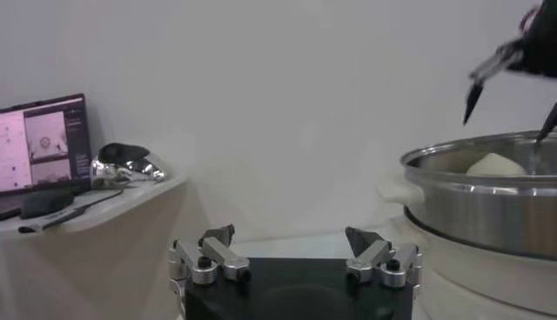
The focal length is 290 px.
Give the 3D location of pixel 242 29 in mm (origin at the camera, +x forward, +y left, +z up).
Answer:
(702, 92, 325)

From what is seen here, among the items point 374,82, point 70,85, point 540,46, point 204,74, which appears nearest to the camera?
point 540,46

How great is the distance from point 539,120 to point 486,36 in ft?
0.717

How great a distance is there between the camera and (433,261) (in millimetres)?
339

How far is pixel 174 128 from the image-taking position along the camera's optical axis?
0.757m

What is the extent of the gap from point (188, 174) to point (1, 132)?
0.554 m

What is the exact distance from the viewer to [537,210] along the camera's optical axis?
0.235 meters

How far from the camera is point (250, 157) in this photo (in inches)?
28.99

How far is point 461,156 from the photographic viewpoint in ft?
1.492

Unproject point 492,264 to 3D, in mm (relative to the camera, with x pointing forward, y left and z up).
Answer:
(271, -203, -99)

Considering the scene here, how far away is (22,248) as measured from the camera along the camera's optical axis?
0.876 meters

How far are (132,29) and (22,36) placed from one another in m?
0.340

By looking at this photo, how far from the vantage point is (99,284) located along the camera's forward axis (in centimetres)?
85.5

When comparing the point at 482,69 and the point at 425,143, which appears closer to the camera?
the point at 482,69

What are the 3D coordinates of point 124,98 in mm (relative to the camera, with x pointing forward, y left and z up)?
(769, 422, 169)

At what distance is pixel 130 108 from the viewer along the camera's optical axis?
76.9cm

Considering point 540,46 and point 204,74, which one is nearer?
point 540,46

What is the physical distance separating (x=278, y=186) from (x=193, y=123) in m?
0.274

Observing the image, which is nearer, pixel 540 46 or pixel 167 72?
pixel 540 46

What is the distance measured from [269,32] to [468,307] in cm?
65.1

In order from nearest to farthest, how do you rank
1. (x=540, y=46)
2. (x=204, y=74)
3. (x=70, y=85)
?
(x=540, y=46), (x=204, y=74), (x=70, y=85)

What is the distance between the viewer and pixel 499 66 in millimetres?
362

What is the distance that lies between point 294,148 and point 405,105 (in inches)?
10.99
